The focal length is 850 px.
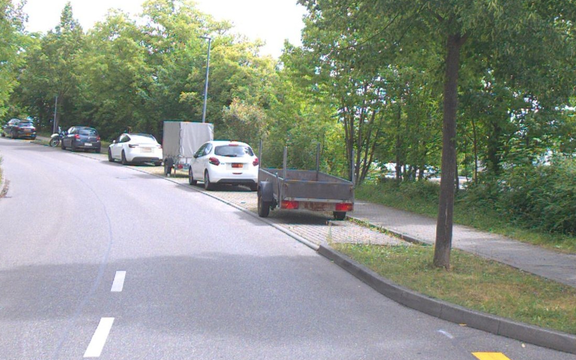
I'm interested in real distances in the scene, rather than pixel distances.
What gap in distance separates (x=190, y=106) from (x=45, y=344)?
4146 centimetres

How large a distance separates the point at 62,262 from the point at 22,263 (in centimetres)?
52

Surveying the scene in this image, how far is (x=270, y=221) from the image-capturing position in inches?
680

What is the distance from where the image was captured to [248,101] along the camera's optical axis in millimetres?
41819

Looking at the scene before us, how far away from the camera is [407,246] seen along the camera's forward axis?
12972mm

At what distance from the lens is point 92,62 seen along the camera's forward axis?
52813mm

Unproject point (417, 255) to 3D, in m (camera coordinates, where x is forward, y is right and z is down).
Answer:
(11.98, 1.82, 1.00)

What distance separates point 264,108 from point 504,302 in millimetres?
34904

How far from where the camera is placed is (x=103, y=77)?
54277 millimetres

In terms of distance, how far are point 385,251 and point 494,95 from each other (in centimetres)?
938

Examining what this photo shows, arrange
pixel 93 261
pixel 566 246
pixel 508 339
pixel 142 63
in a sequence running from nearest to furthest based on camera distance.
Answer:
pixel 508 339
pixel 93 261
pixel 566 246
pixel 142 63

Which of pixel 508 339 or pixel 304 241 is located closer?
pixel 508 339

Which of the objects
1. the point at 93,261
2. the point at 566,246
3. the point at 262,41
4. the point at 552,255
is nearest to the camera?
the point at 93,261

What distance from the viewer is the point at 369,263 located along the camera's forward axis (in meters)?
10.9

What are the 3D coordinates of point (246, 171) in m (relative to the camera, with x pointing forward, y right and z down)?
(26.07, -1.27, -0.24)

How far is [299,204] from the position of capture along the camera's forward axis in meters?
17.1

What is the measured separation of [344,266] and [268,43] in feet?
119

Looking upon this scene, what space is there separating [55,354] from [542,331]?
3.91 m

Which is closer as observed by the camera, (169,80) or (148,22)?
(169,80)

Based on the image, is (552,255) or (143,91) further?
(143,91)

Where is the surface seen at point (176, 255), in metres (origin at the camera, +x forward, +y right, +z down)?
(12.20, -1.60, 1.03)

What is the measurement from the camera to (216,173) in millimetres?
25907

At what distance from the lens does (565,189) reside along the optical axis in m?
15.3
